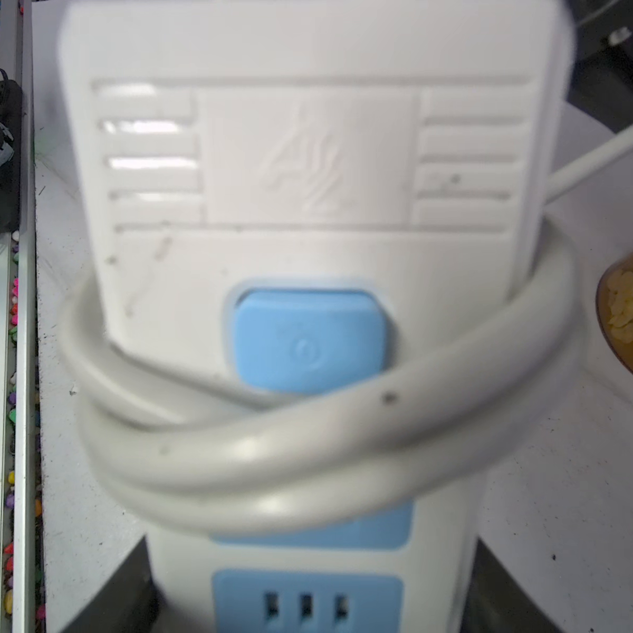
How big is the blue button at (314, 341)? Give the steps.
True size ≈ 2.2 cm
Edge pixels: (233, 340), (386, 343)
Size in the image = √((386 - 233)² + (343 - 340)²) = 153 px
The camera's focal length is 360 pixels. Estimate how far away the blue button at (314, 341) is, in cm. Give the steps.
Distance from the camera = focal length · true size / size in the image = 360 · 2.2 / 153 = 5.2 cm
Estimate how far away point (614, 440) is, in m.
0.319
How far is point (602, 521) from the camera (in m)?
0.297
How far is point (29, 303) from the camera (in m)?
0.350
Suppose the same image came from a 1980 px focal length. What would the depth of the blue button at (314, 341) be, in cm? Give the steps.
Distance from the camera = focal length · true size / size in the image = 1980 · 2.2 / 153 = 28.5 cm
